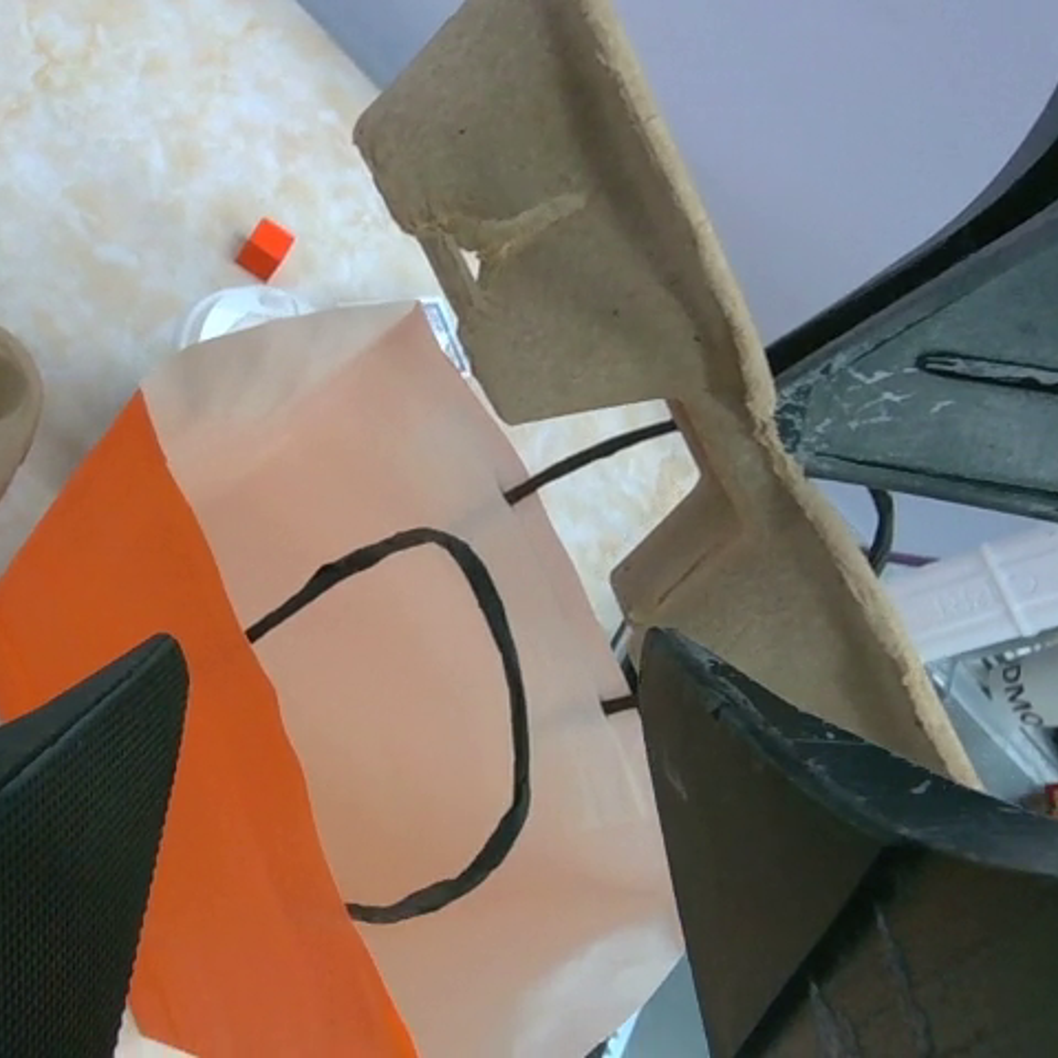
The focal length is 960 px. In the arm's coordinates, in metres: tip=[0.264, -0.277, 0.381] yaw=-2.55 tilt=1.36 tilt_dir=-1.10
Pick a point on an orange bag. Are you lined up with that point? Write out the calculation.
Orange bag: at (303, 452)
Where the gripper would land if it went straight down: (32, 876)
Gap right in the image ≈ 0.028 m
Gap up in the image ≈ 0.109 m
Image right, in the arm's axes = (cos(yaw), sin(yaw)) = (cos(-2.55), sin(-2.55)) = (-0.830, -0.558)
Image up, in the arm's axes = (-sin(yaw), cos(yaw)) = (0.558, -0.830)
Move = gap right × image right + gap up × image up = 0.028 × (-0.830, -0.558) + 0.109 × (0.558, -0.830) = (0.038, -0.106) m
Target = tip + move = (0.264, -0.277) + (0.038, -0.106) = (0.302, -0.383) m
Length of the move = √(0.038² + (-0.106)²) = 0.113 m
Lined up (within 0.02 m)? 0.113 ≥ 0.02, so no
